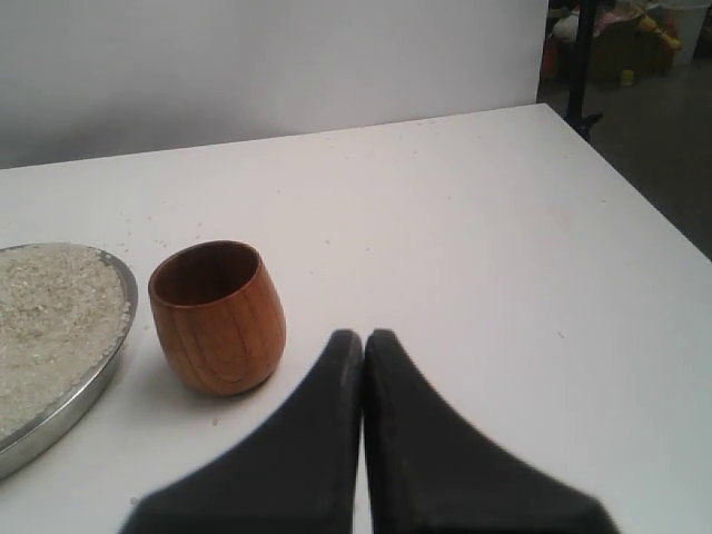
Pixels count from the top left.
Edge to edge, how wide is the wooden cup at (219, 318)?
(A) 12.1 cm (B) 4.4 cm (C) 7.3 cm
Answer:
C
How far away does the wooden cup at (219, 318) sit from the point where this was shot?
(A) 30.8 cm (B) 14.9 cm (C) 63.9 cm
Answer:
A
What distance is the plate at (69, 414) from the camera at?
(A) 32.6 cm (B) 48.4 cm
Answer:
A
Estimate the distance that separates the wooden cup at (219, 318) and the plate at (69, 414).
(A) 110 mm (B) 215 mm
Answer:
A
